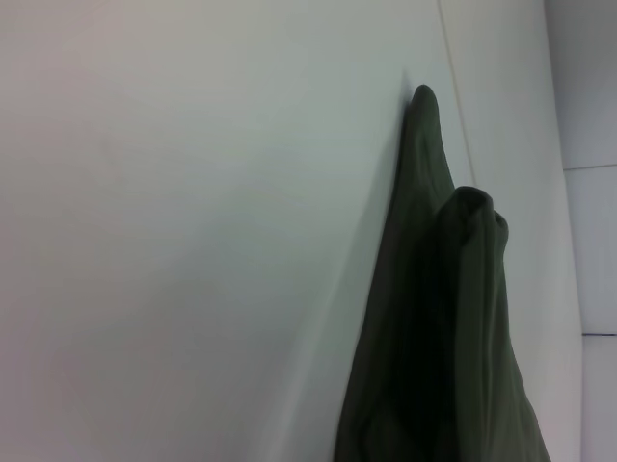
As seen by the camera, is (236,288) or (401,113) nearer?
(236,288)

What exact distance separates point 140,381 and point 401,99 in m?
0.188

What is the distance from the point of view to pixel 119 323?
0.107 meters

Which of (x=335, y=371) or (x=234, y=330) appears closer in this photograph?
(x=234, y=330)

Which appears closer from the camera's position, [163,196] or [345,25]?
[163,196]

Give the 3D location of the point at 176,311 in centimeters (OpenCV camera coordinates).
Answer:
(-2.6, 1.6, 12.1)

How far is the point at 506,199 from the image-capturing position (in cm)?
48.7

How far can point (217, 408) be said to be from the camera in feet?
0.430

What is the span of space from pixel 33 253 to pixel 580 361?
45.64 inches

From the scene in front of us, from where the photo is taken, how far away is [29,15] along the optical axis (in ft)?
0.306

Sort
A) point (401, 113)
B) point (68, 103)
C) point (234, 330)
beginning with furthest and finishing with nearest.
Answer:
point (401, 113), point (234, 330), point (68, 103)

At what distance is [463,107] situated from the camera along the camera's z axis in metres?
0.363

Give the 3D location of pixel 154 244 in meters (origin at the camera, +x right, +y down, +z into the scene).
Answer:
(-0.029, 0.002, 0.116)

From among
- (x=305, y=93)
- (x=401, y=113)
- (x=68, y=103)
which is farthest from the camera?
(x=401, y=113)

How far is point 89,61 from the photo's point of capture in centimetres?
10.4

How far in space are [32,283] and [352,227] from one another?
5.01 inches

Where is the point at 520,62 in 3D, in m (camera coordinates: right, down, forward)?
(0.216, -0.172, 0.587)

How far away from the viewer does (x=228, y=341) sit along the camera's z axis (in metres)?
0.136

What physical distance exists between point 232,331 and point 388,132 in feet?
0.441

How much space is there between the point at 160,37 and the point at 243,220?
0.046 m

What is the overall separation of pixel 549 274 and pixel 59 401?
70.2 cm

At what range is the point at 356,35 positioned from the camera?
8.50 inches

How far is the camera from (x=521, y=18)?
615 mm
